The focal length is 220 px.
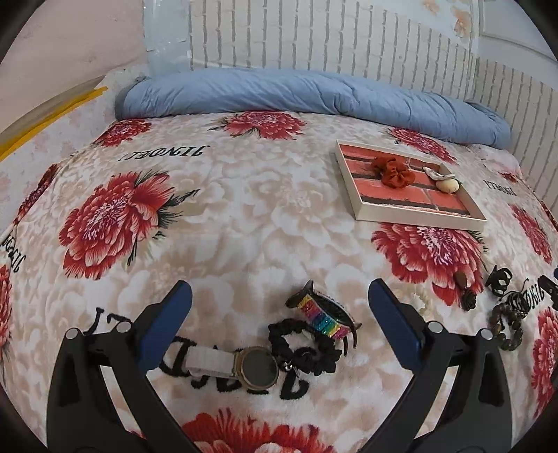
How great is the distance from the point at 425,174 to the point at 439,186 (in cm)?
6.7

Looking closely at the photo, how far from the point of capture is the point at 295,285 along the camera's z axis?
23.9cm

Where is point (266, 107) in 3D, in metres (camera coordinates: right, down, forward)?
(-0.045, -0.417, 0.706)

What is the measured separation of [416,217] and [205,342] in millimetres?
352

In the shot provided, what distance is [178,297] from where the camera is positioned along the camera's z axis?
0.092m

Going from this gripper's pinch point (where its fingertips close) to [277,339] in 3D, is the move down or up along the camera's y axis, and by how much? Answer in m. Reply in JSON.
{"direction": "down", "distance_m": 0.077}

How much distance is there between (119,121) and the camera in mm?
684

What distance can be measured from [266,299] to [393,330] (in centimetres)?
16.5

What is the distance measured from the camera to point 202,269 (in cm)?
24.7

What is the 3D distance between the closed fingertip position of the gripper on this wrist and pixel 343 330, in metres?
0.107

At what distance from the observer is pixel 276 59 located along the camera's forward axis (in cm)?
90.8

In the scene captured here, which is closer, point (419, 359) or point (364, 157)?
point (419, 359)

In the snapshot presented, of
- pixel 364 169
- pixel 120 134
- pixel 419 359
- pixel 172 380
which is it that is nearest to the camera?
pixel 419 359

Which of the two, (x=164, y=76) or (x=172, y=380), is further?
(x=164, y=76)

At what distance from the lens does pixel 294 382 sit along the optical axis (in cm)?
16.1

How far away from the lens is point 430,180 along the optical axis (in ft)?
1.449

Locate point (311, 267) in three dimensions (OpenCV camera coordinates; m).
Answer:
(0.040, 0.055, 0.258)

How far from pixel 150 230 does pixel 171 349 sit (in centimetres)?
18.2

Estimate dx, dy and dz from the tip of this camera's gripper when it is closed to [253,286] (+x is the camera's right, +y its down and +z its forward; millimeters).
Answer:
(-29, 38, 104)

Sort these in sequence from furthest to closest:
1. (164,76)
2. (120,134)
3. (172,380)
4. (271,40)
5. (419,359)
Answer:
(271,40)
(164,76)
(120,134)
(172,380)
(419,359)

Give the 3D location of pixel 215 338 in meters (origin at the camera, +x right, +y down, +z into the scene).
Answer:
(-0.064, 0.119, 0.190)

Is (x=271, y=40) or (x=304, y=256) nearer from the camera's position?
(x=304, y=256)

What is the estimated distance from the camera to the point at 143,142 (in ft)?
1.789

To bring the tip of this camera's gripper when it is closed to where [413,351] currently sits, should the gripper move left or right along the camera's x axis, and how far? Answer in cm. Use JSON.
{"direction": "right", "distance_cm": 5.1}

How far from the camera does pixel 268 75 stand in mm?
700

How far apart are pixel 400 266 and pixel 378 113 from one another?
2.247 feet

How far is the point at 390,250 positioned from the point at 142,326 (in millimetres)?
305
